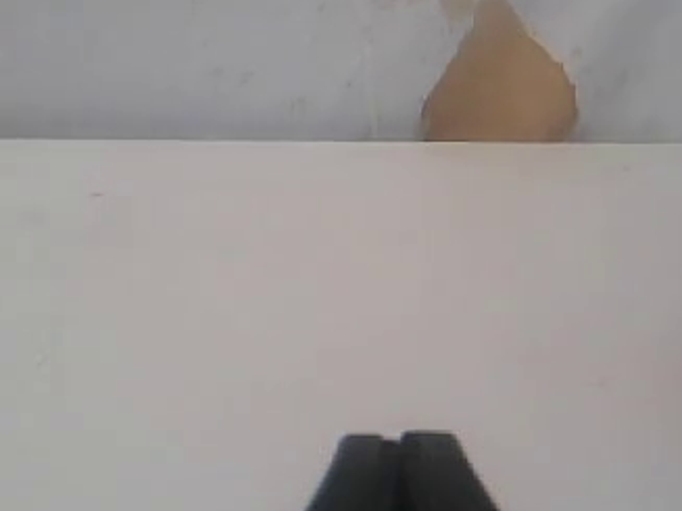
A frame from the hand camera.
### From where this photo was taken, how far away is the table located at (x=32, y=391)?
approximately 478mm

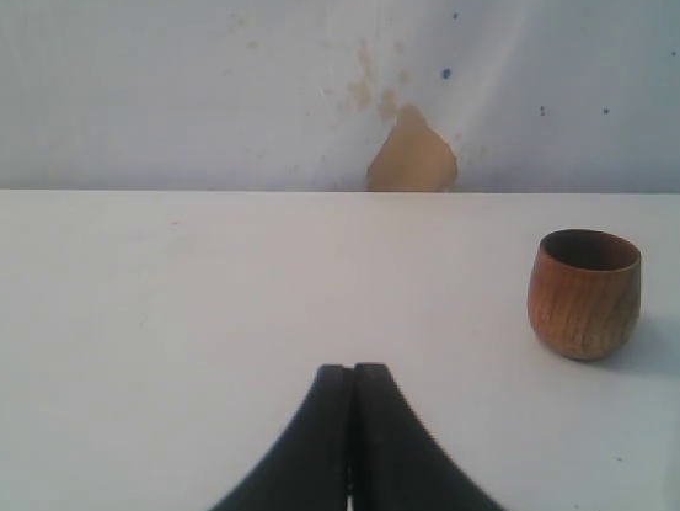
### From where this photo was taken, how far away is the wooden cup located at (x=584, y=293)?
approximately 349mm

